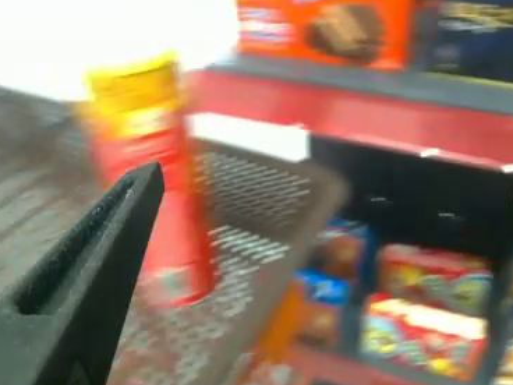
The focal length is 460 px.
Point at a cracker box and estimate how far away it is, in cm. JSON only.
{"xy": [425, 336], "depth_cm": 55.4}
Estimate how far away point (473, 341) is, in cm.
53.9
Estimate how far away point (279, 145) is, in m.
0.427
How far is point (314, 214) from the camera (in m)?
0.355
